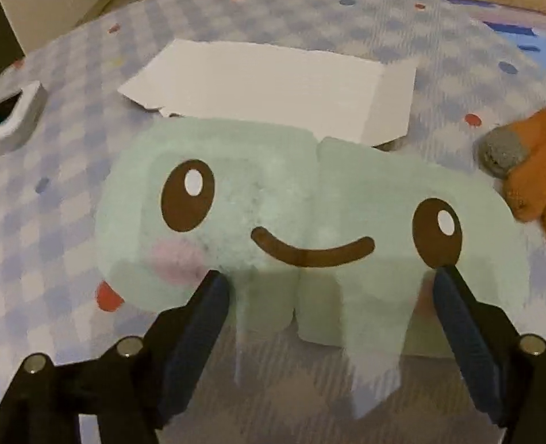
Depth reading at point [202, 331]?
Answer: 9.6 centimeters
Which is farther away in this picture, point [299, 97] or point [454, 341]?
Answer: point [299, 97]
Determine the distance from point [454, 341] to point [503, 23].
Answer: 136.6 centimeters
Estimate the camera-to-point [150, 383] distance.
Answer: 7.2 centimeters
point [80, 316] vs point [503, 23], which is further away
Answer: point [503, 23]
